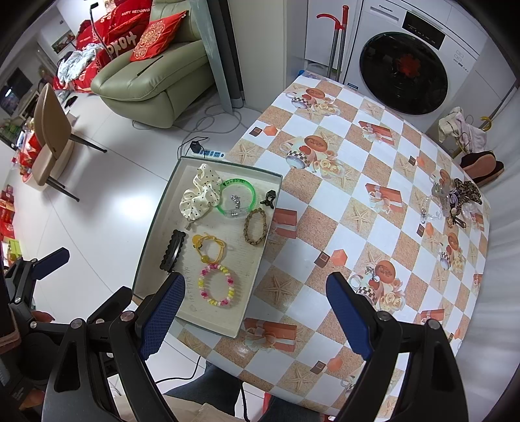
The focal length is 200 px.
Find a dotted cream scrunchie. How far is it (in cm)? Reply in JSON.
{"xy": [198, 194], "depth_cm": 35.2}
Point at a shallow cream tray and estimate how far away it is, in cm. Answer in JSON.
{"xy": [156, 227], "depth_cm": 35.1}
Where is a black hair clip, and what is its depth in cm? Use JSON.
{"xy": [173, 250], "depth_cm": 34.4}
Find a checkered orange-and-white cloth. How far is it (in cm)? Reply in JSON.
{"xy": [357, 211], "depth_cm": 35.1}
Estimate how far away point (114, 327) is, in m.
0.062
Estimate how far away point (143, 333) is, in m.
0.066
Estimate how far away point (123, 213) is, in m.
1.025
